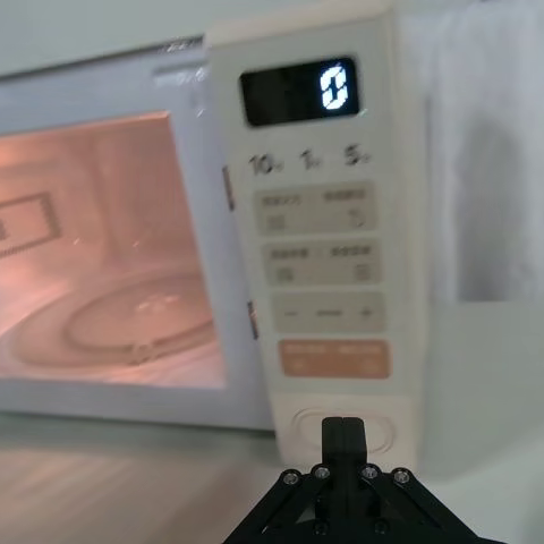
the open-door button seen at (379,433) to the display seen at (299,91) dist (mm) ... 178
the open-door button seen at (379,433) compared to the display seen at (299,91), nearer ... display
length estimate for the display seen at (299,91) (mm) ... 50
